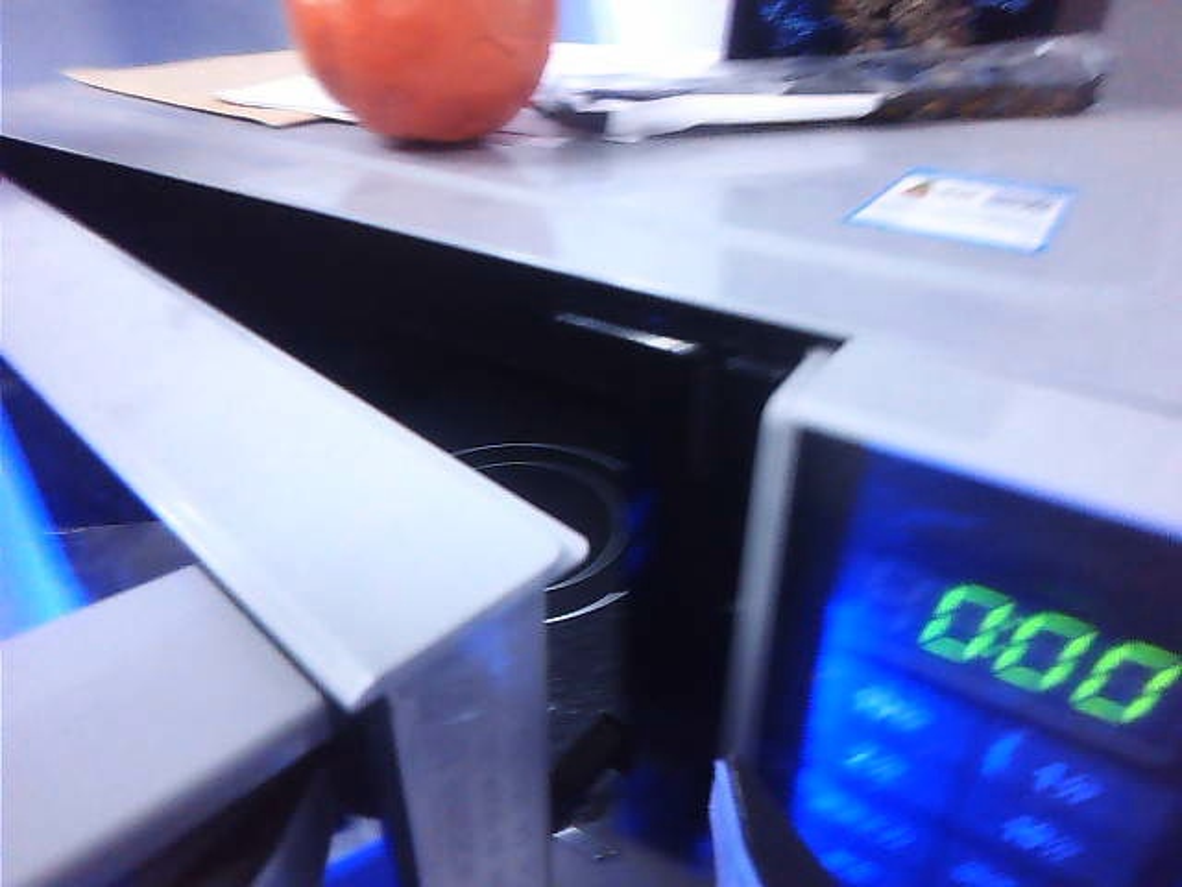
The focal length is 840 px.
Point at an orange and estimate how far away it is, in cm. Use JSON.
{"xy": [427, 63], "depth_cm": 22.1}
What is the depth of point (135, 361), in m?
0.139
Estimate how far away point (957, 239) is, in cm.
20.9
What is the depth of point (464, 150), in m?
0.275
